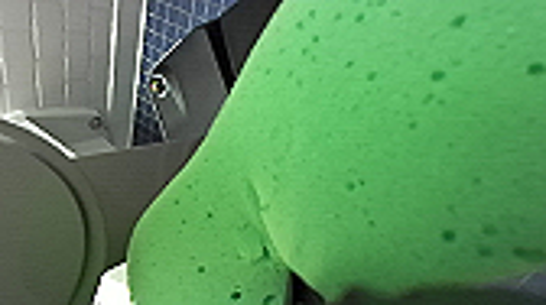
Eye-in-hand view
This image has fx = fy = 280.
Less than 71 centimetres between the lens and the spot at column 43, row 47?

No

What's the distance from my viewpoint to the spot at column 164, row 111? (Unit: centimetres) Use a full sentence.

The z-distance from the camera to the spot at column 164, row 111 is 67.5 centimetres.

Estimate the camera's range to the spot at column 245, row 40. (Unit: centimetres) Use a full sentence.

The estimated depth of the spot at column 245, row 40 from the camera is 55.4 centimetres.

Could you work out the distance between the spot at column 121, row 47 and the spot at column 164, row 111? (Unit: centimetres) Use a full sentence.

The 3D distance between the spot at column 121, row 47 and the spot at column 164, row 111 comes to 60.9 centimetres.

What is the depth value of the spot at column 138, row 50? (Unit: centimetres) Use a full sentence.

The z-distance from the camera to the spot at column 138, row 50 is 105.2 centimetres.

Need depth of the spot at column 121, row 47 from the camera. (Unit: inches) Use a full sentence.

Measured from the camera, the spot at column 121, row 47 is 43.0 inches away.

